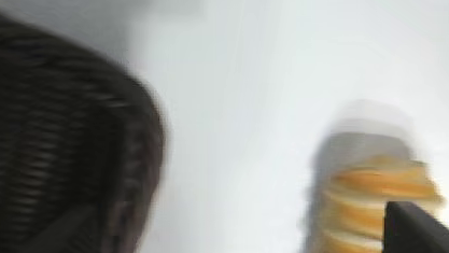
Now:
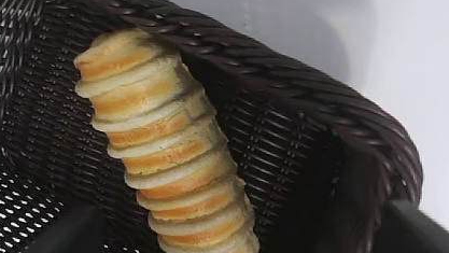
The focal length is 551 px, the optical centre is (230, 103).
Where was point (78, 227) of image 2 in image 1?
on the gripper
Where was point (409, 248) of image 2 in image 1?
on the gripper
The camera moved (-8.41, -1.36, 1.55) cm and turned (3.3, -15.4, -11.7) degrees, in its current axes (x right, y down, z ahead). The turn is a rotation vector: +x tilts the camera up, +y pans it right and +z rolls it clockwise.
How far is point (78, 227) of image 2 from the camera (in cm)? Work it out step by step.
Same point in image 1: it moves with the camera, so can't triangulate
Depth ≈ 10.6 cm
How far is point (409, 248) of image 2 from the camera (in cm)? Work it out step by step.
Same point in image 1: it moves with the camera, so can't triangulate
Depth ≈ 10.4 cm
